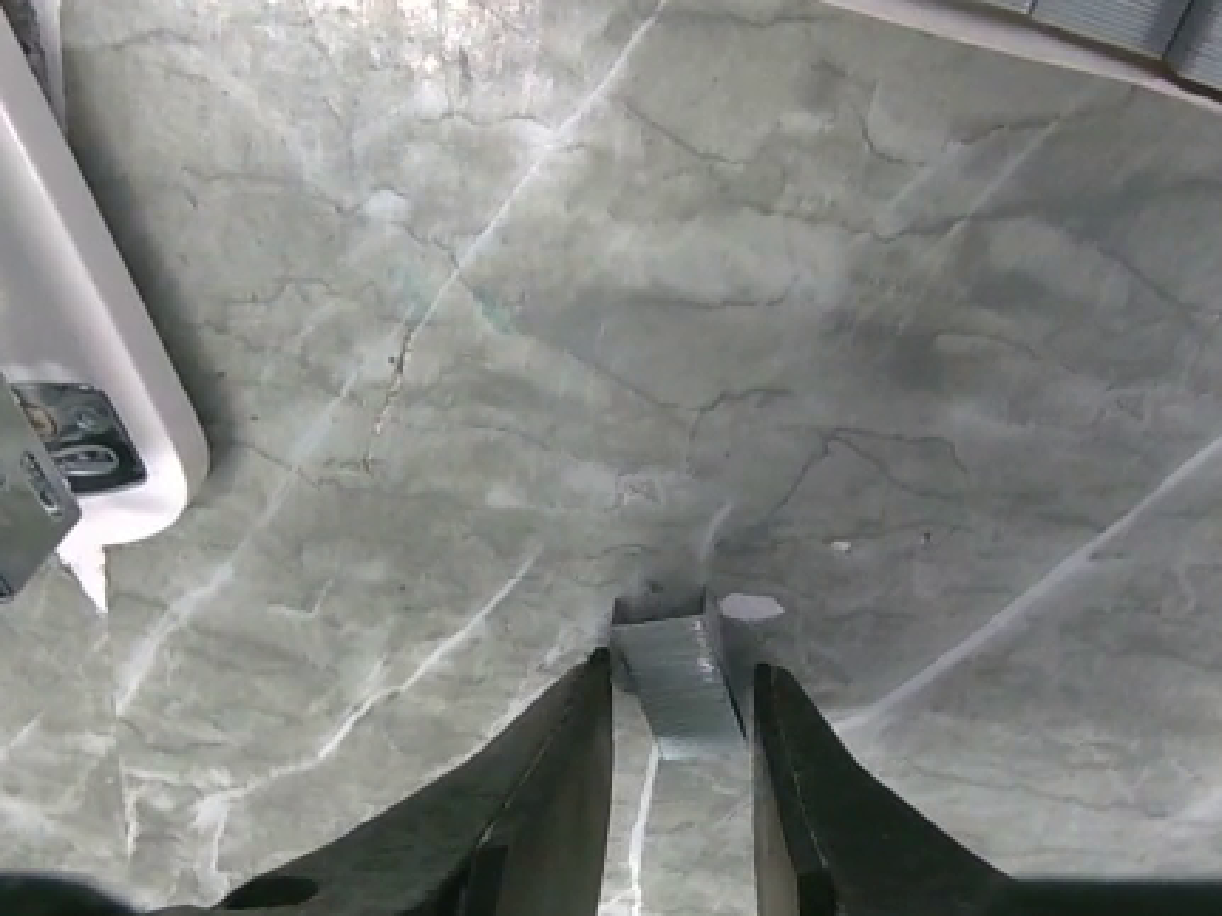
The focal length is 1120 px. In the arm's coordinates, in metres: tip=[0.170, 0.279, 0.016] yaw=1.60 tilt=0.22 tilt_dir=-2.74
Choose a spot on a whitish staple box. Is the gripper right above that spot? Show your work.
Whitish staple box: at (1013, 41)
Spot straight below the gripper: (679, 678)
Gap right in the picture ≈ 0.030 m
Gap up in the picture ≈ 0.082 m
Picture right, in the arm's axes = (cos(yaw), sin(yaw)) = (cos(1.60), sin(1.60)) = (-0.029, 1.000)
Picture up, in the arm's axes = (-sin(yaw), cos(yaw)) = (-1.000, -0.029)
Move = gap right × picture right + gap up × picture up = 0.030 × (-0.029, 1.000) + 0.082 × (-1.000, -0.029) = (-0.083, 0.028) m
New position = tip + move = (0.170, 0.279) + (-0.083, 0.028) = (0.087, 0.307) m
Length of the move = √((-0.083)² + 0.028²) = 0.088 m
Lined up (within 0.02 m)? 0.088 ≥ 0.02, so no
